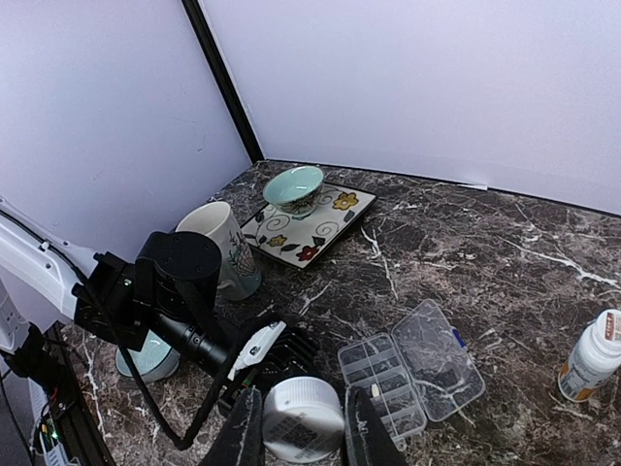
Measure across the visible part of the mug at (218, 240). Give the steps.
True size ≈ 15.7 cm
Edges: (196, 209), (254, 290)
Apparent size = sqrt((254 - 196)^2 + (290 - 209)^2) = 100 px
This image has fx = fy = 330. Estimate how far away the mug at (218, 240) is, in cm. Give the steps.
Distance = focal length * true size / apparent size = 330 * 15.7 / 100 = 51.8 cm
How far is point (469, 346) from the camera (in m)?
0.333
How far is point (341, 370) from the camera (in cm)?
36.7
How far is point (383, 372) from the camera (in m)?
0.348
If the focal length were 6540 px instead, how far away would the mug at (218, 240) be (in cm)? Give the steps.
Distance = focal length * true size / apparent size = 6540 * 15.7 / 100 = 1026.8 cm
